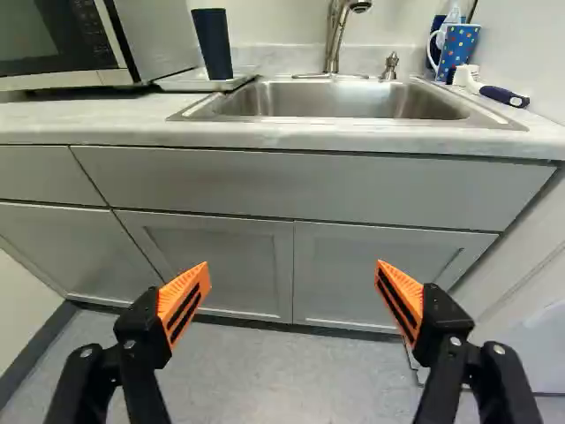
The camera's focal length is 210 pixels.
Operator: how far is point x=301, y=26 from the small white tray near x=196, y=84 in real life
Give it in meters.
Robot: 0.451 meters.
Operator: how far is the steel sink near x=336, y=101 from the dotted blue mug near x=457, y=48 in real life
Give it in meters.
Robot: 0.357 meters.
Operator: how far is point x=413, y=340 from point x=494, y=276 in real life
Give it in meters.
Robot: 0.543 meters.
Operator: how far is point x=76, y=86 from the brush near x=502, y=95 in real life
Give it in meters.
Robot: 1.030 meters.
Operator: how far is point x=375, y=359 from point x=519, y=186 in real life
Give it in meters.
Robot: 0.767 meters.
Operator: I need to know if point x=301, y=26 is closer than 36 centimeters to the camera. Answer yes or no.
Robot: No.
